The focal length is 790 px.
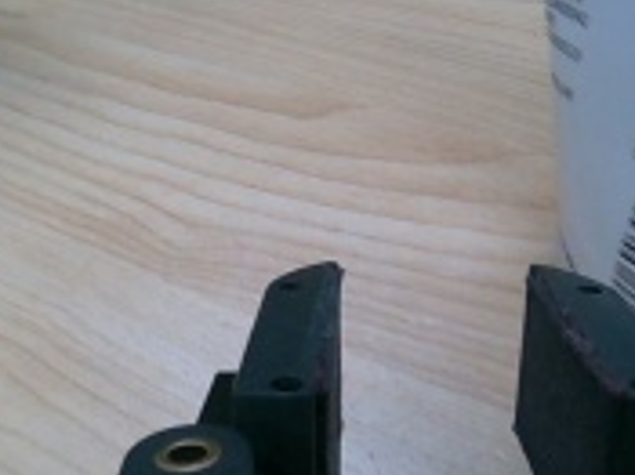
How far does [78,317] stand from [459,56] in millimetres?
146

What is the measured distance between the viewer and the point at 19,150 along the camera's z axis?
231 mm

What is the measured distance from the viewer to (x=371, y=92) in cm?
24.2

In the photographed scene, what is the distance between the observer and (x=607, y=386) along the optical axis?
0.072 metres

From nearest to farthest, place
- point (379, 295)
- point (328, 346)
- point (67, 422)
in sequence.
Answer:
point (328, 346)
point (67, 422)
point (379, 295)

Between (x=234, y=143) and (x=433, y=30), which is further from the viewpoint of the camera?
(x=433, y=30)

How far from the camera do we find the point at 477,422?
151 mm

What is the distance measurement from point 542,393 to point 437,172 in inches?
4.88

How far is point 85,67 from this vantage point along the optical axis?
0.265 meters

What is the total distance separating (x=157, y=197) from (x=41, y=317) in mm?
46

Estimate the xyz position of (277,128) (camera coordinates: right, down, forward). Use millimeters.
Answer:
(-11, -31, 231)

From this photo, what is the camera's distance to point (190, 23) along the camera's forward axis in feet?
0.925

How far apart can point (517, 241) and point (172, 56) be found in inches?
5.38

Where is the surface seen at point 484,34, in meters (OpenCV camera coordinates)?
(0.056, -0.067, 0.265)

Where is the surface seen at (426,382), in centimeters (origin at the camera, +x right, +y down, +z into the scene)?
(2.2, 3.0, 15.9)

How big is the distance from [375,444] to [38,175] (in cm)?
12.6

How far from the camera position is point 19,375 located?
0.552 ft

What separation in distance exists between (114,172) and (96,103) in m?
0.037

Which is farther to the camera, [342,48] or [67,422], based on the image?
[342,48]

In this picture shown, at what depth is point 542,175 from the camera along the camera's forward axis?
0.208 metres

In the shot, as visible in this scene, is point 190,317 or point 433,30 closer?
point 190,317

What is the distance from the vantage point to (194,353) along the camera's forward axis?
0.169 meters

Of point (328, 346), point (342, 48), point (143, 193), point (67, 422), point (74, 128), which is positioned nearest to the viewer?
point (328, 346)
